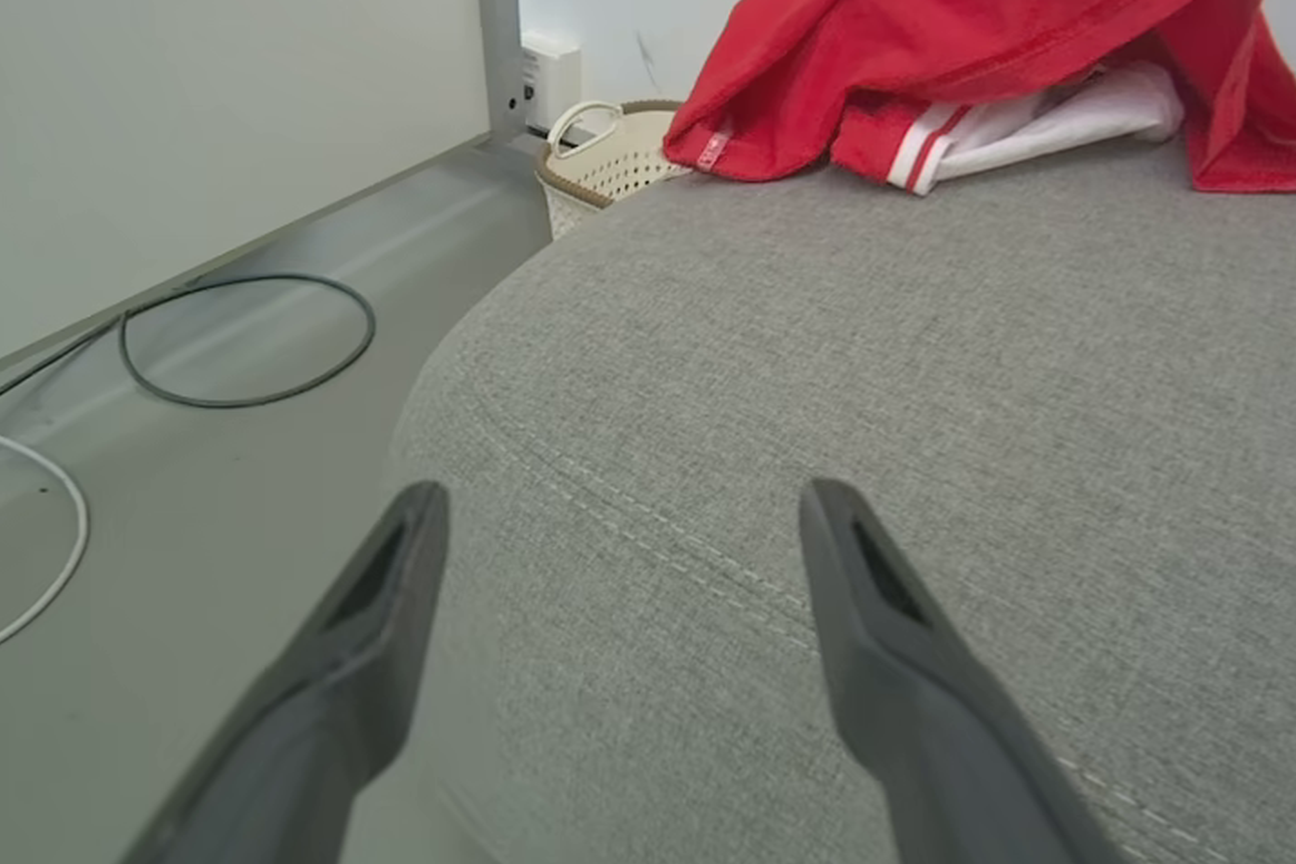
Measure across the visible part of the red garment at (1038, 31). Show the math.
True size ≈ 18.5 cm
Endpoints: (728, 25), (1270, 37)
Size in the image = √((1270 − 728)² + (37 − 25)²) = 542 px
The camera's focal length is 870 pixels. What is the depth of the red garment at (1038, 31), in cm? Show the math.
Distance = focal length × true size / size in the image = 870 × 18.5 / 542 = 29.7 cm
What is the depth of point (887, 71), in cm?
29.8
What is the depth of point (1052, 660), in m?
0.19
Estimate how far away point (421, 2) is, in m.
0.76
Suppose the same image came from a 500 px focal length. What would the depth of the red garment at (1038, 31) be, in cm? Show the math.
Distance = focal length × true size / size in the image = 500 × 18.5 / 542 = 17.1 cm
